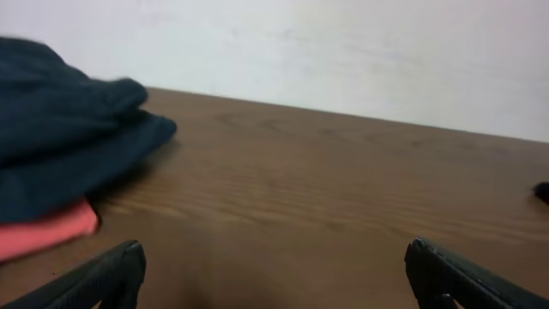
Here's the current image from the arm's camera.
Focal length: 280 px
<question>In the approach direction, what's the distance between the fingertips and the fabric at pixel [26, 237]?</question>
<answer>About 0.106 m</answer>
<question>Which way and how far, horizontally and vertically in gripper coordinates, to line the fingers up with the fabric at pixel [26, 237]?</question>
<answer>0.209 m to the left / 0.091 m down</answer>
